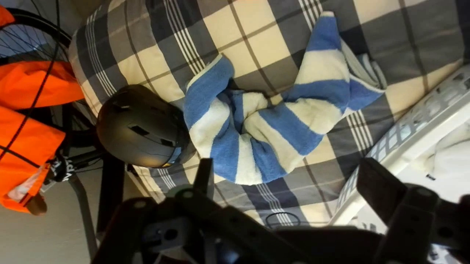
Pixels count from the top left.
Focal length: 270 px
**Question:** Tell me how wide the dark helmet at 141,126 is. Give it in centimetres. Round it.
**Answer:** 29

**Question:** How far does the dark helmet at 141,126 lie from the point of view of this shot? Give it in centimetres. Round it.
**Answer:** 73

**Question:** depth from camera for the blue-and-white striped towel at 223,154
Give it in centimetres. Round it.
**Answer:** 62

